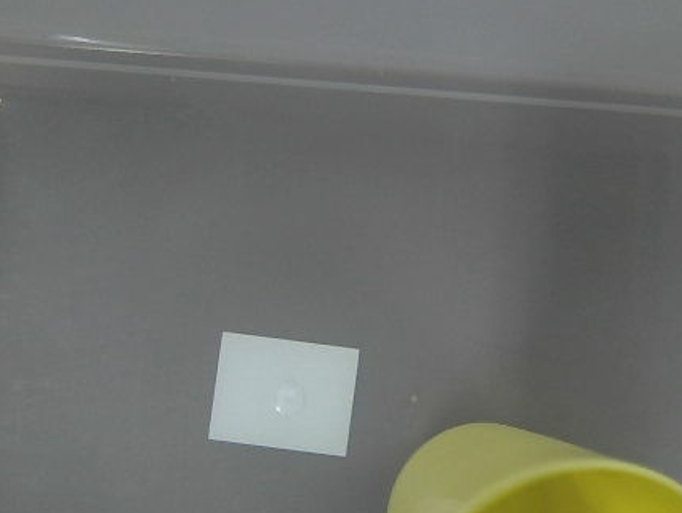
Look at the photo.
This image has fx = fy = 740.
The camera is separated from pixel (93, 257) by 24.9 centimeters.
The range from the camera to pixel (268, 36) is 23.6 centimeters.
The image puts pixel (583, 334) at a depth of 23.9 centimeters.
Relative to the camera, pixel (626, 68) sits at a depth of 23.5 centimeters.
